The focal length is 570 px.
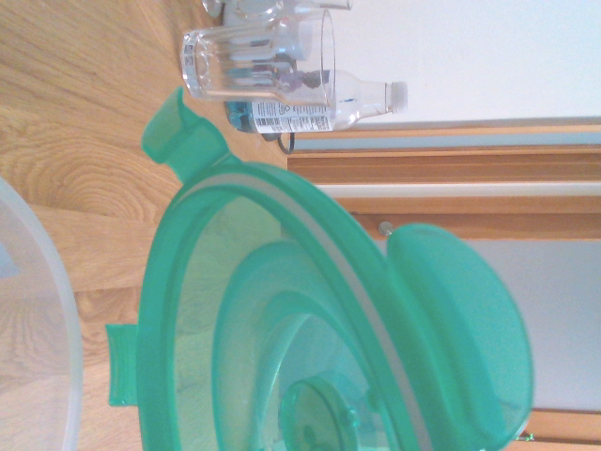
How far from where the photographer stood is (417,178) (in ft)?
8.276

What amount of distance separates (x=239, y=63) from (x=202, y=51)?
3.8 cm

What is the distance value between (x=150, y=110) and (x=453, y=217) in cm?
243.5

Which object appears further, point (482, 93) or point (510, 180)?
point (510, 180)

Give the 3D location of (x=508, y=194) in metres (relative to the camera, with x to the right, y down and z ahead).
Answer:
(0.963, -0.123, 2.668)

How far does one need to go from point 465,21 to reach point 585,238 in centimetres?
194.5

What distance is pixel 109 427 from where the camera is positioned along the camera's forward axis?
0.417 metres

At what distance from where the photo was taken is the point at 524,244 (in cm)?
259.6

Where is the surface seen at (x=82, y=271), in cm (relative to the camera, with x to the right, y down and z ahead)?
(-14.8, 3.4, 38.6)

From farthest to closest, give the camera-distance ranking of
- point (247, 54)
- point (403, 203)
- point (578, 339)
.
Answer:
point (403, 203), point (578, 339), point (247, 54)

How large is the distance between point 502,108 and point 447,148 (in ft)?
3.921

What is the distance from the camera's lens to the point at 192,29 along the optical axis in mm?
579

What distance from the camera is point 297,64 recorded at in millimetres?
556

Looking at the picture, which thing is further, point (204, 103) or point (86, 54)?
point (204, 103)

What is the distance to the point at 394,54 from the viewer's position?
102.8 cm

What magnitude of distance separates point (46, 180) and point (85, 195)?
4.1 cm

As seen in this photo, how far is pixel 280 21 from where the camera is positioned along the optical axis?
56.0 centimetres

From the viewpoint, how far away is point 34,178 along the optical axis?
34.2cm

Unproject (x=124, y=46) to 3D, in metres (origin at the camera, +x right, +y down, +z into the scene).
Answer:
(-0.137, -0.135, 0.445)

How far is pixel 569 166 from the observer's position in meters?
2.489

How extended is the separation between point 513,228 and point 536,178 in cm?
29.9

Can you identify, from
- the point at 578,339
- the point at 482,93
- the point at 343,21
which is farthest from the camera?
the point at 578,339
